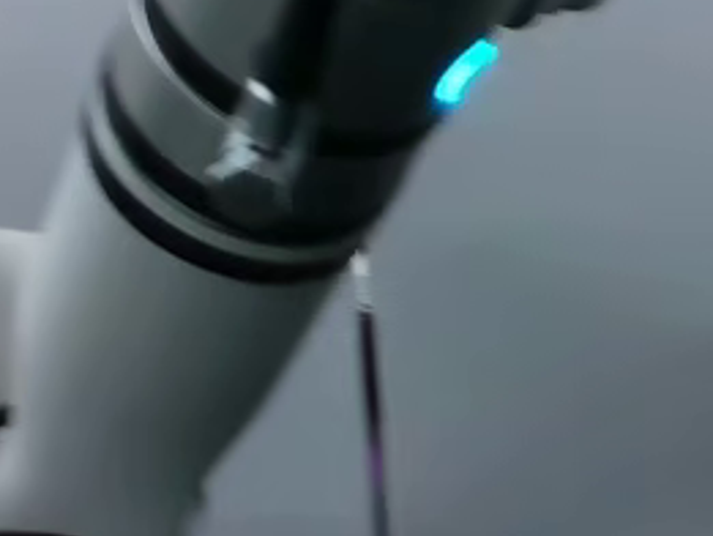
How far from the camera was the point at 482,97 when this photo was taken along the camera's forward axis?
0.610 meters

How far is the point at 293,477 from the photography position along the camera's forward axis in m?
0.633

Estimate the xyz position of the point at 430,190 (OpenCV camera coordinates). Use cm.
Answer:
(2.7, -2.9, 61.5)

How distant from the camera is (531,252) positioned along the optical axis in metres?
0.622

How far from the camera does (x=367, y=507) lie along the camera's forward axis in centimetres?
63.6

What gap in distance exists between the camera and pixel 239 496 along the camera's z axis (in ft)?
2.082

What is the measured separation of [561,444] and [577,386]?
24mm

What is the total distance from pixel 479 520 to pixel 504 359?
0.065m

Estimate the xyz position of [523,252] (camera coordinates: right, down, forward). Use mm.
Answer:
(63, -6, 621)

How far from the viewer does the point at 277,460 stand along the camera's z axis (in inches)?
24.88

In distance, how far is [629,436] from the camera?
25.07 inches

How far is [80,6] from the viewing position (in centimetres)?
59.8

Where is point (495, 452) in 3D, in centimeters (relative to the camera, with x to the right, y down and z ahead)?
(5.4, 7.1, 63.5)

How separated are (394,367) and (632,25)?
0.512ft

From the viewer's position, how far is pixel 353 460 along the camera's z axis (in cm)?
63.3
